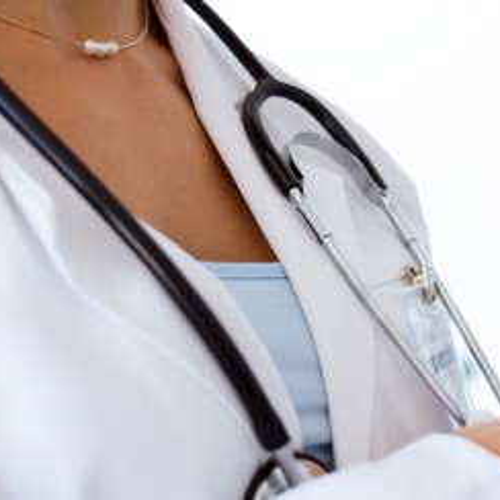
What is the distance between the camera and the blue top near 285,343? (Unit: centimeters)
Roughly 142.4 centimeters
